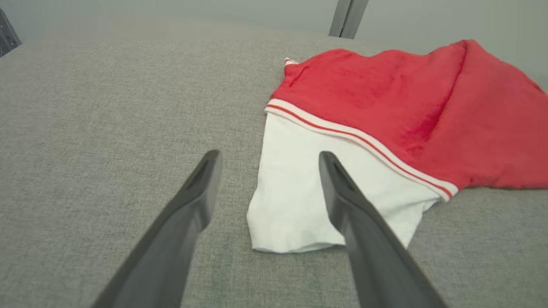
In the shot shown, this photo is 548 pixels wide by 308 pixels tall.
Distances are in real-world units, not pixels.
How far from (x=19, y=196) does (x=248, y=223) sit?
154 millimetres

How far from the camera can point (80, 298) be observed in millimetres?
121

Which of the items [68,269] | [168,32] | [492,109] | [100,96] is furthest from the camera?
[168,32]

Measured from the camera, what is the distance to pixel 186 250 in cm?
7.1

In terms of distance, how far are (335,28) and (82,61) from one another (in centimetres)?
61.8

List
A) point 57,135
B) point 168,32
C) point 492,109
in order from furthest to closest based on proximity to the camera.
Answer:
1. point 168,32
2. point 492,109
3. point 57,135

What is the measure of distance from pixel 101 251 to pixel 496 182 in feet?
0.95

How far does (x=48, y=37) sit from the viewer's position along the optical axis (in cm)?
28.2

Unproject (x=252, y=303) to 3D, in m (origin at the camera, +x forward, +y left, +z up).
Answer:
(0.133, 0.012, -0.083)

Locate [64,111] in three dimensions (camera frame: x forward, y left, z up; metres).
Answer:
(0.195, 0.183, 0.037)

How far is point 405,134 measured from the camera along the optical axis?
0.688ft

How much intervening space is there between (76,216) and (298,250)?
14.2 centimetres

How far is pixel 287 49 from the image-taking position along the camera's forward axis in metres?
0.31

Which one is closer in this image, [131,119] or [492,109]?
[131,119]

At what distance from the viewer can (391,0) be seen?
1.964 ft

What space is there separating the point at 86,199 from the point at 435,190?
0.788 ft

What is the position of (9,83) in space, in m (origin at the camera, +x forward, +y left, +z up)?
(0.215, 0.268, 0.071)

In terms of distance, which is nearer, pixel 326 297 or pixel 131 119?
pixel 326 297

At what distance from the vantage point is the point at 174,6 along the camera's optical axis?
2.014 feet

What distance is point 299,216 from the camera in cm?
15.9

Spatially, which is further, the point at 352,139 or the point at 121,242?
the point at 352,139

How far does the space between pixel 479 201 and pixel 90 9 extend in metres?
0.91

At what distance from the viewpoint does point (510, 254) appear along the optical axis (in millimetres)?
168
